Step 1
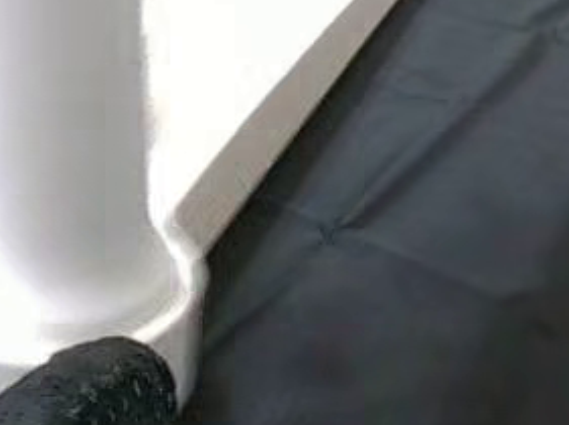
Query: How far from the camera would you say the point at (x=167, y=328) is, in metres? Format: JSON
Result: {"value_m": 0.174}
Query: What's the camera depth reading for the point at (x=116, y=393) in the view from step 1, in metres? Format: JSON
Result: {"value_m": 0.086}
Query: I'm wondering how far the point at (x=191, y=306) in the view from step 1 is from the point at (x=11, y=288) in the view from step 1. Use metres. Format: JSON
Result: {"value_m": 0.042}
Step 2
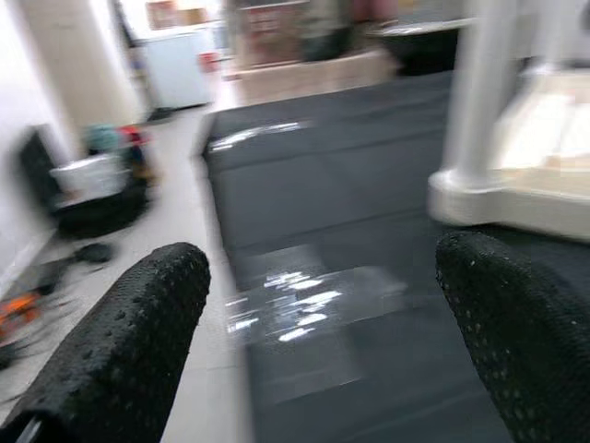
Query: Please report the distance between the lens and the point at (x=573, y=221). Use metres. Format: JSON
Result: {"value_m": 0.278}
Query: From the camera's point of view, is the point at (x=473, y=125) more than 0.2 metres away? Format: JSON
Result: {"value": true}
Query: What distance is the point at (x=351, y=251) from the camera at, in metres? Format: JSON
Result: {"value_m": 0.308}
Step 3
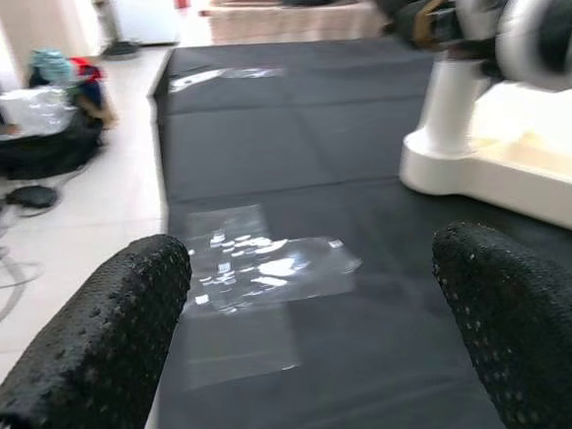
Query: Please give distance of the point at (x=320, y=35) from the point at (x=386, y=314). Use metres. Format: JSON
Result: {"value_m": 1.254}
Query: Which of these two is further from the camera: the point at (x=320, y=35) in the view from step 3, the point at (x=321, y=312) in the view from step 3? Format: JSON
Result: {"value": "point at (x=320, y=35) in the view from step 3"}
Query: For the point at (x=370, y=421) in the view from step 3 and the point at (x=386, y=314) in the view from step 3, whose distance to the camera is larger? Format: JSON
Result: {"value": "point at (x=386, y=314) in the view from step 3"}
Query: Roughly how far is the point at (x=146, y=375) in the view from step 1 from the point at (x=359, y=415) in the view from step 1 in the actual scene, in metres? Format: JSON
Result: {"value_m": 0.111}
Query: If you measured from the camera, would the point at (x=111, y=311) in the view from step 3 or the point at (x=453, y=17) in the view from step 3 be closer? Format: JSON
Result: {"value": "point at (x=111, y=311) in the view from step 3"}
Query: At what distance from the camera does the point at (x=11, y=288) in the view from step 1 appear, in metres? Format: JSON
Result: {"value_m": 0.168}
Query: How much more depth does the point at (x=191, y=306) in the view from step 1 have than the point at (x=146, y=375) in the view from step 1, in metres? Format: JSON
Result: {"value_m": 0.100}
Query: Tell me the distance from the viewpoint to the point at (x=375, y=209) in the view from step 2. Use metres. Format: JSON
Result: {"value_m": 0.361}
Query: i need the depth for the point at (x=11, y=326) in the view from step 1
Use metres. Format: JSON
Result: {"value_m": 0.164}
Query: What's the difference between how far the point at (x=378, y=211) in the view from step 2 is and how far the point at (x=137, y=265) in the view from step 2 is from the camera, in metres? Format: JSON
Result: {"value_m": 0.274}
